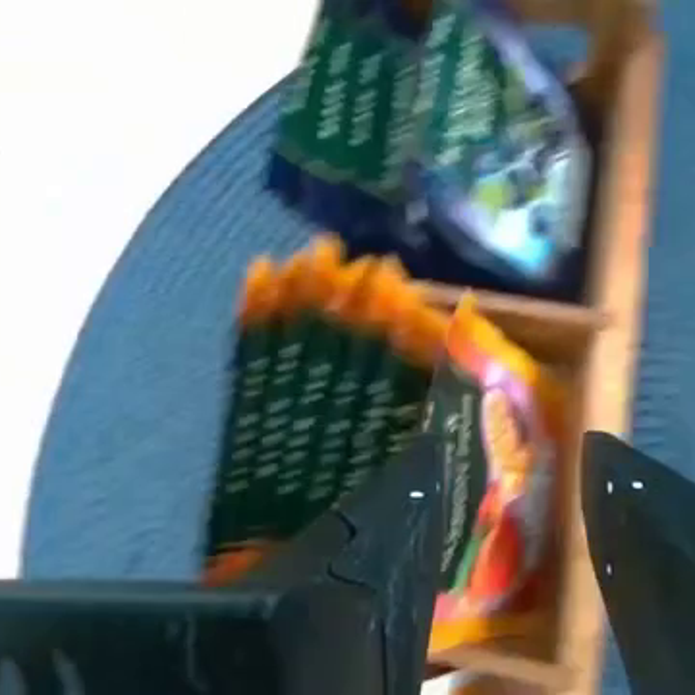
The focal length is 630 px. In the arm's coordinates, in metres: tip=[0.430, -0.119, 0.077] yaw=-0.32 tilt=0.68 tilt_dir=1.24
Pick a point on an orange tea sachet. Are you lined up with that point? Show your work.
Orange tea sachet: at (495, 473)
Spot straight below the gripper: (488, 476)
Error right in the picture: about 0.002 m
Error up in the picture: about 0.001 m
Picture right, in the arm's axes = (cos(yaw), sin(yaw)) = (cos(-0.32), sin(-0.32)) = (0.949, -0.315)
Picture up, in the arm's axes = (-sin(yaw), cos(yaw)) = (0.315, 0.949)
Move = error right * picture right + error up * picture up = 0.002 * (0.949, -0.315) + 0.001 * (0.315, 0.949) = (0.002, 0.000) m
New position = tip + move = (0.430, -0.119) + (0.002, 0.000) = (0.432, -0.119) m
Length of the move = sqrt(0.002^2 + 0.000^2) = 0.002 m
Lined up (within 0.02 m)? 0.002 < 0.02, so yes
